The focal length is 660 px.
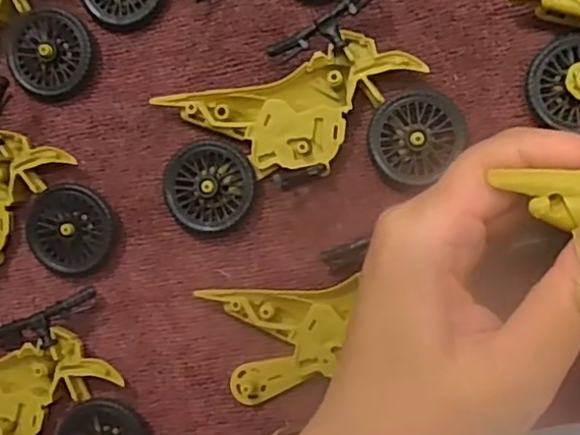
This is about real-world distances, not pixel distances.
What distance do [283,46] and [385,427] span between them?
0.489 feet

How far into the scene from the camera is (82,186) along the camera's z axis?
27.4 cm

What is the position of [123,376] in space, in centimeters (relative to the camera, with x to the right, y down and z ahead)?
(-6.8, 6.5, 26.6)

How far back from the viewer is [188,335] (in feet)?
0.890

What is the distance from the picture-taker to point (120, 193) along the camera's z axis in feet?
0.907

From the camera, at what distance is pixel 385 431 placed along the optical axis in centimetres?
17.8

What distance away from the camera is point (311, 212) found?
10.54 inches

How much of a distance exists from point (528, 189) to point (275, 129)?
0.116 metres

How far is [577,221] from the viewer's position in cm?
17.0

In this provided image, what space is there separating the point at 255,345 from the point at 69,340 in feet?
0.248

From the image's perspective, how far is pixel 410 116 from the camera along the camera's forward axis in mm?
254

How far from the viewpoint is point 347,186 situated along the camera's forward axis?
265 mm

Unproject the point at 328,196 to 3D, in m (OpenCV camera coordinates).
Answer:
(0.016, -0.009, 0.267)

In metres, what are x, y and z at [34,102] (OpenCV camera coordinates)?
(-0.110, -0.049, 0.282)

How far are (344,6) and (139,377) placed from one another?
0.557 ft

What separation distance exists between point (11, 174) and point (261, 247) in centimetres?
10.9

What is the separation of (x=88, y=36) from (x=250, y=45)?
69 mm

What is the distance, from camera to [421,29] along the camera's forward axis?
263 mm
